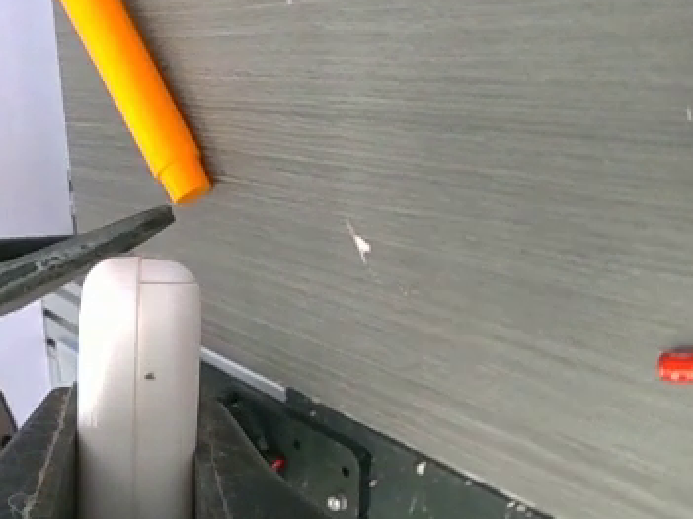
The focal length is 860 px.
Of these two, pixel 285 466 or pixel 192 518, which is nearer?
pixel 192 518

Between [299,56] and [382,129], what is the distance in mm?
65

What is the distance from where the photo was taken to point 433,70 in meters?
0.386

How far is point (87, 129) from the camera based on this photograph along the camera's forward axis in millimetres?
625

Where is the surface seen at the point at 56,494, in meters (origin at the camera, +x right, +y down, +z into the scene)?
(-0.036, 0.030, 0.101)

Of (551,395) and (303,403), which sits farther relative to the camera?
(303,403)

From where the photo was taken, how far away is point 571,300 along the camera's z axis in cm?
36.2

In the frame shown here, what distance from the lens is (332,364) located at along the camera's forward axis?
47.6 cm

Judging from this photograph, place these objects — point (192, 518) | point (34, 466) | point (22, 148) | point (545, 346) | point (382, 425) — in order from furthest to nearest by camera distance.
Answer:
point (22, 148), point (382, 425), point (545, 346), point (192, 518), point (34, 466)

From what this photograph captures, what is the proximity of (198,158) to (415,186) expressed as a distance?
0.533 feet

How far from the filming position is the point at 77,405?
0.129m

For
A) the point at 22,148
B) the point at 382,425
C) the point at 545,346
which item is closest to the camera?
the point at 545,346

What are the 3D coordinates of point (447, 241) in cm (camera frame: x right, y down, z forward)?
(4.2, -0.7, 40.1)

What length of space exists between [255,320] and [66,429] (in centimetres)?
40.0

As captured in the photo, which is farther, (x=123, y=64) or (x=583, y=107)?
(x=123, y=64)

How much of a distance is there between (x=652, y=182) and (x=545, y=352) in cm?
8.3

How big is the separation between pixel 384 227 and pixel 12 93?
421 mm

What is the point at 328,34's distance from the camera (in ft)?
1.399

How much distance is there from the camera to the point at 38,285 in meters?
0.197

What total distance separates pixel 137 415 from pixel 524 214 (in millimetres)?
274

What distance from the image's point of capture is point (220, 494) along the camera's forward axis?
9.8cm

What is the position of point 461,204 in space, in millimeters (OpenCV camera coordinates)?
(47, -23, 391)

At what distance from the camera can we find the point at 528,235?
14.59 inches
